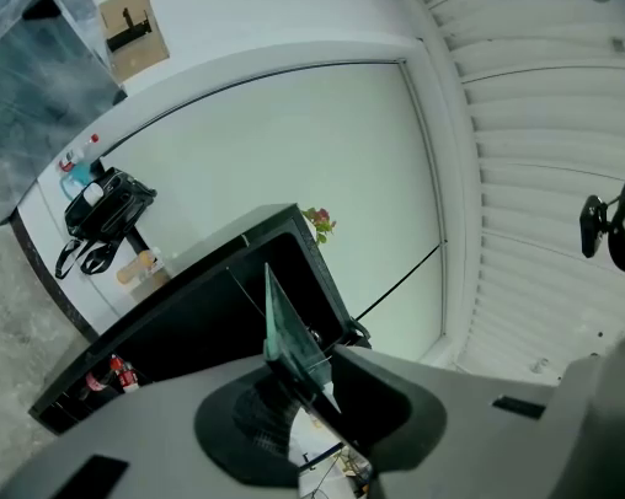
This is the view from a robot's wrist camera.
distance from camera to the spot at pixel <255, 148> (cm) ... 85.7
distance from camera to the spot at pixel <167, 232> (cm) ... 75.9
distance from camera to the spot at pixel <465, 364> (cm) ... 250.3
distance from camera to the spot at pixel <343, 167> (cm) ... 109.0
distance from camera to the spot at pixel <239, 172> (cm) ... 85.0
